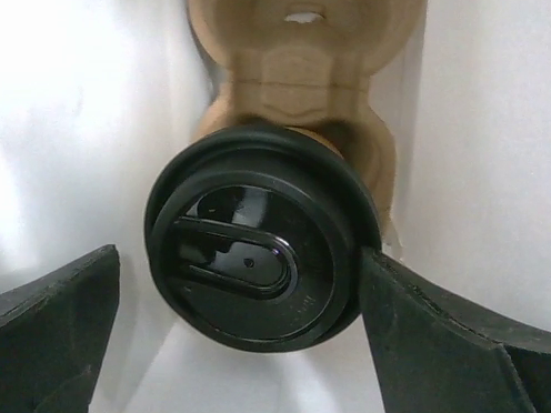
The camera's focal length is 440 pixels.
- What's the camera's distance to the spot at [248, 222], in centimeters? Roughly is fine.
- Around 13 centimeters
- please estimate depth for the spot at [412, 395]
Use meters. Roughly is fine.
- Around 0.10 meters
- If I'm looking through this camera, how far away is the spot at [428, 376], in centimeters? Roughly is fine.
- Around 9 centimeters
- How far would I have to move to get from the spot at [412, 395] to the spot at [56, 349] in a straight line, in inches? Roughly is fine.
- Around 3 inches
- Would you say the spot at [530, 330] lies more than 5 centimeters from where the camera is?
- Yes
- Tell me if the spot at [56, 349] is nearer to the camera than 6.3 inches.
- Yes
